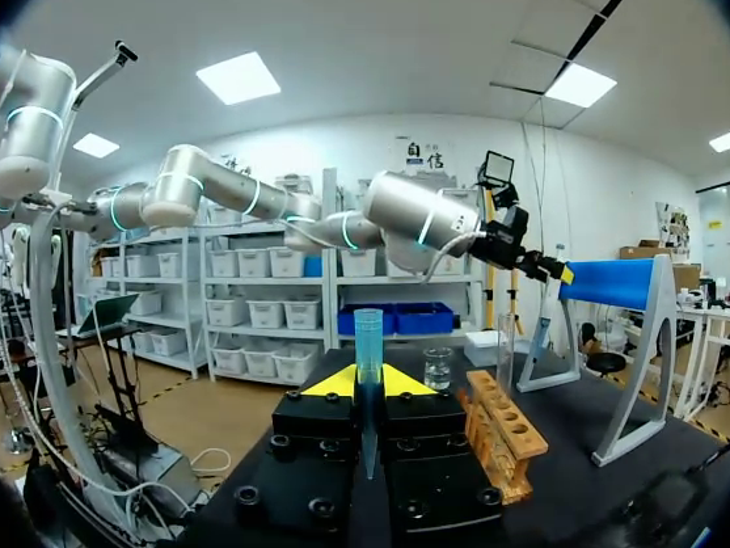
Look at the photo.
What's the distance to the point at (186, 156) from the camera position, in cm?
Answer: 48.7 centimeters.
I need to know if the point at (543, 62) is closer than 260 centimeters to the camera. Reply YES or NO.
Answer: YES.
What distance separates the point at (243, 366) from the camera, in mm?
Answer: 2133 millimeters.
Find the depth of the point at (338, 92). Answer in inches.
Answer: 84.1 inches.
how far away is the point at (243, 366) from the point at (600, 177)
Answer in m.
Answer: 4.392 meters.
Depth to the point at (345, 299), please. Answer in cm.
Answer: 259.5 centimeters.
